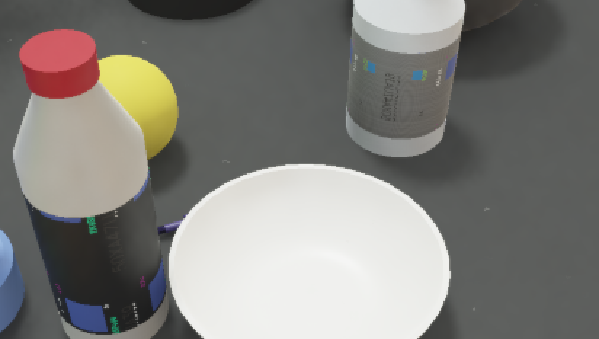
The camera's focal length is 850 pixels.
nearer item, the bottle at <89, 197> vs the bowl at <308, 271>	the bottle
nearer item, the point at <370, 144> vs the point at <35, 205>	the point at <35, 205>
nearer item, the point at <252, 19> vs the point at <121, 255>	the point at <121, 255>
